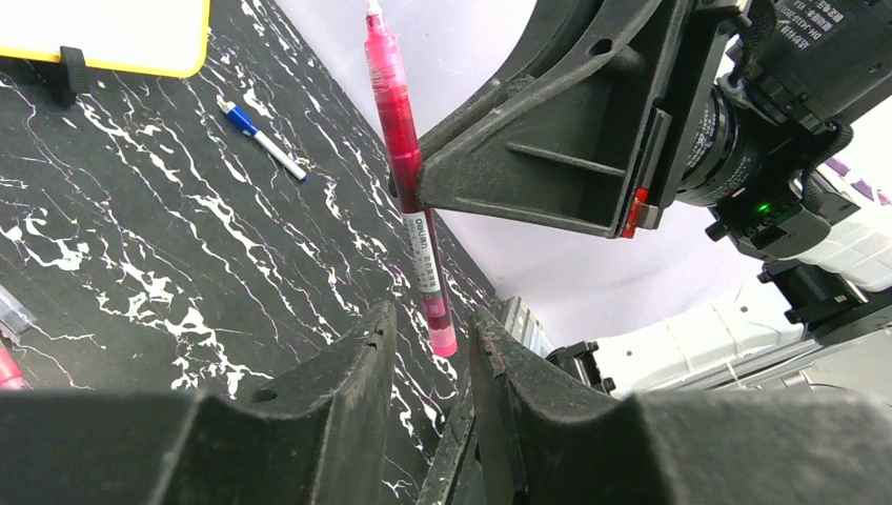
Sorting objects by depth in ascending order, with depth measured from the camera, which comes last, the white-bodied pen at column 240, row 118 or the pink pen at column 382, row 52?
The white-bodied pen
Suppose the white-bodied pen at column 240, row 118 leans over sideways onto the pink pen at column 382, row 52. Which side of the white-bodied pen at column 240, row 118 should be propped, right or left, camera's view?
Right
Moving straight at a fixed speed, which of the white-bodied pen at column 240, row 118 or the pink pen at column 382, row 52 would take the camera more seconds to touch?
The white-bodied pen
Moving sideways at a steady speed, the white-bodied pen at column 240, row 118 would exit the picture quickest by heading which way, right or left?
Left
